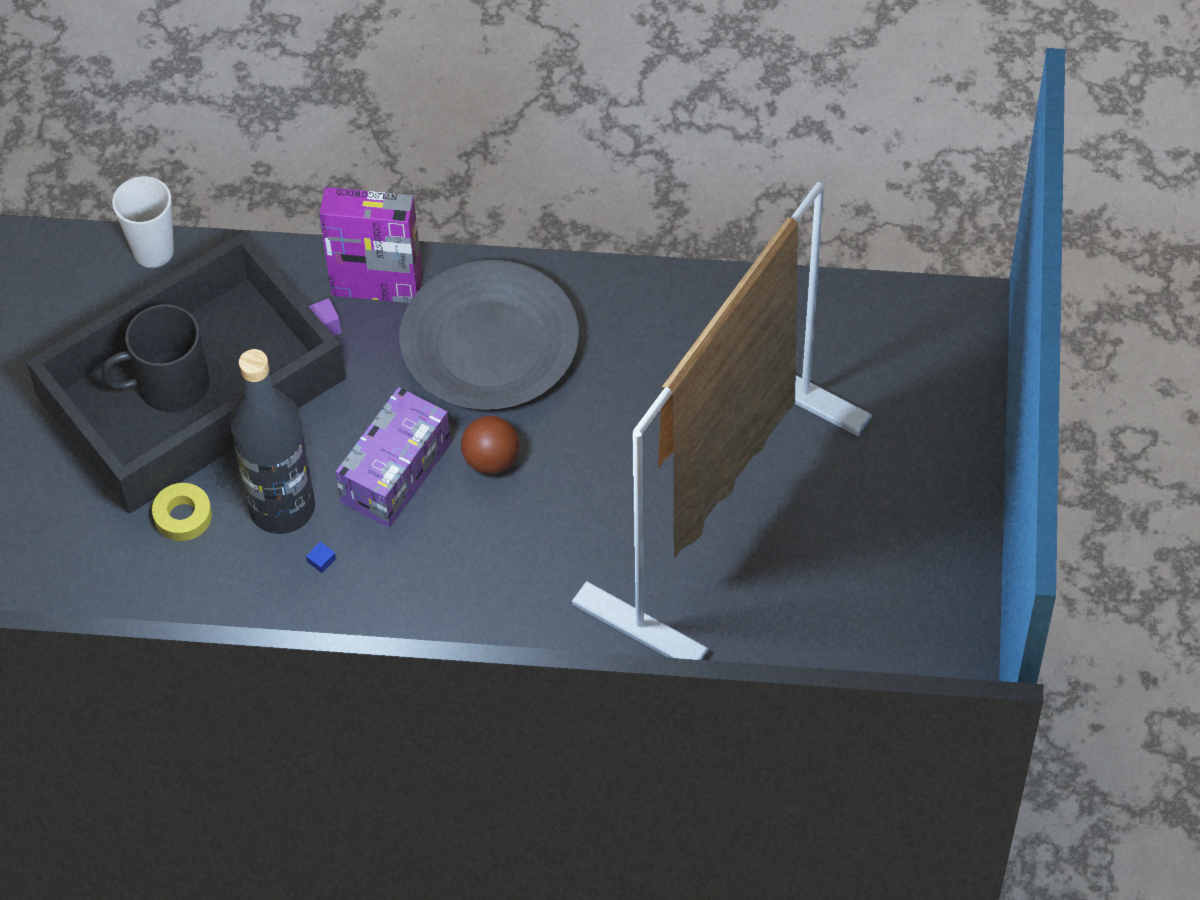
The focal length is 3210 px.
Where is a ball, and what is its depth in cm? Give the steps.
Position in the image: (490, 445)
Edge pixels: (461, 445), (518, 445)
Apparent size = 518 - 461 = 57 px
Actual size ~ 6.5 cm
Depth = focal length * actual size / apparent size = 3210 * 6.5 / 57 = 366.1 cm
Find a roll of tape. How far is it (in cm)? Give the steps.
Position in the image: (178, 498)
Edge pixels: (154, 519), (209, 505)
Apparent size = sqrt((209 - 154)**2 + (519 - 505)**2) = 57 px
Actual size ~ 6.4 cm
Depth = focal length * actual size / apparent size = 3210 * 6.4 / 57 = 360.4 cm
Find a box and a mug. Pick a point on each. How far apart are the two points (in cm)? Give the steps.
Box: pixel (371, 244), depth ~ 371.0 cm
Mug: pixel (163, 359), depth ~ 376.1 cm
Difference across the image ~ 28.0 cm
Depth difference = 376.1 - 371.0 = 5.1 cm
Distance = sqrt(difference across the image**2 + depth difference**2) = sqrt(28.0**2 + 5.1**2) = 28.5 cm
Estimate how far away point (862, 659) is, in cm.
354.8
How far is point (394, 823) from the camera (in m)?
3.556
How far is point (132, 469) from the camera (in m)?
3.604
